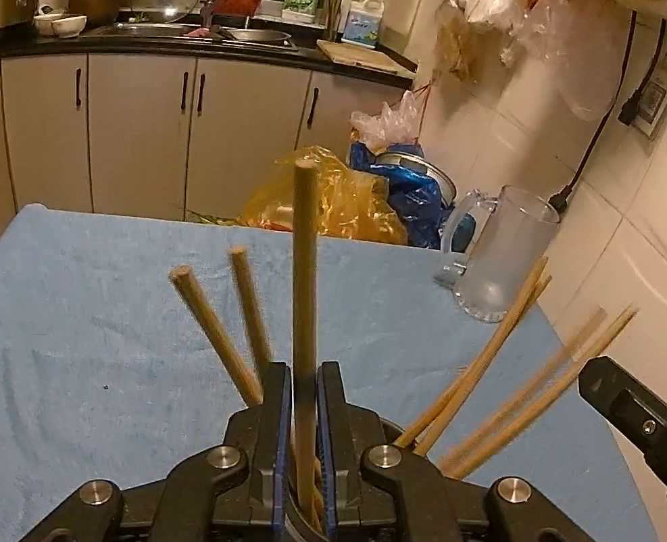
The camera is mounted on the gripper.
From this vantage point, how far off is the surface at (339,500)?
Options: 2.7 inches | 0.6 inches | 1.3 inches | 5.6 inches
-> 2.7 inches
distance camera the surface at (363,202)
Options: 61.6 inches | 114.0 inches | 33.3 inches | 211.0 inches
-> 33.3 inches
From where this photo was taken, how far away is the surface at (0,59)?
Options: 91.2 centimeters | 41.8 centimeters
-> 91.2 centimeters
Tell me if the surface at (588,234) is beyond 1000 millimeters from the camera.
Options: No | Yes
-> No
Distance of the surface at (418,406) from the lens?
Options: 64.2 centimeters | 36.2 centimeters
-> 36.2 centimeters
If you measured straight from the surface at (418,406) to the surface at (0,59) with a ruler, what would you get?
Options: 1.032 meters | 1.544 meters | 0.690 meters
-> 1.544 meters
